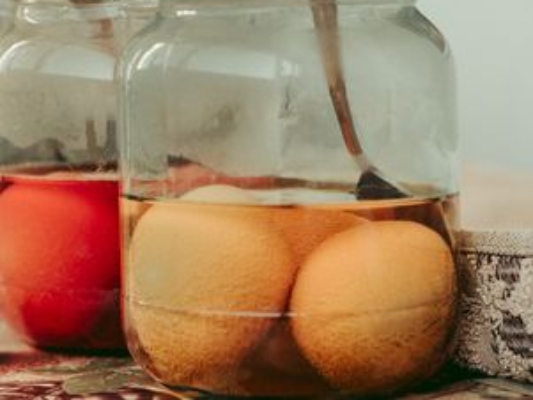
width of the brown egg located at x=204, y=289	49 mm
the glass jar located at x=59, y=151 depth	912 mm
